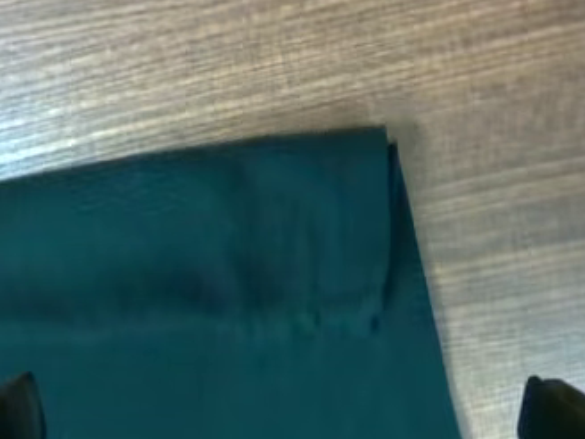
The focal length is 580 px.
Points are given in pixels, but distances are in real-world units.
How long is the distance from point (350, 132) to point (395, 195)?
26 millimetres

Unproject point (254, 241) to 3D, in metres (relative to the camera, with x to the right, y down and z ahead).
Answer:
(-0.013, 0.007, 0.197)

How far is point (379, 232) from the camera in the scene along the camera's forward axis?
187 mm

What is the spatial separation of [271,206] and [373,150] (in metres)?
0.04

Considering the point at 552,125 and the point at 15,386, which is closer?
the point at 15,386

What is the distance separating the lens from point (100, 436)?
0.21 m

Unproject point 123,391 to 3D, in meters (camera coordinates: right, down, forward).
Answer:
(-0.060, 0.061, 0.209)

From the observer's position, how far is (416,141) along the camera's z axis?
199 mm

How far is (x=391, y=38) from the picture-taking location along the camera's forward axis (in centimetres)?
19.6

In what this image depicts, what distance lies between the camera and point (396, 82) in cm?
19.7

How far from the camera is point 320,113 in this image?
0.20 meters

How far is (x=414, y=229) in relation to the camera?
20.1cm

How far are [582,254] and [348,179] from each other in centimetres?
8.6

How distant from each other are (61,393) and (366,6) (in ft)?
0.57

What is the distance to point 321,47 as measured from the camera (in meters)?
0.20

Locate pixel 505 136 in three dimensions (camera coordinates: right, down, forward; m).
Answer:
(0.073, -0.029, 0.198)

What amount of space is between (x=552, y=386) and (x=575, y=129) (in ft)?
0.44

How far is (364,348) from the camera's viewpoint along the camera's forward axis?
8.06 inches

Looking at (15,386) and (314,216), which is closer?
(15,386)

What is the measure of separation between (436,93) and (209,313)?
10.9cm

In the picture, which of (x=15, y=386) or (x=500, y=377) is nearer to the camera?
(x=15, y=386)
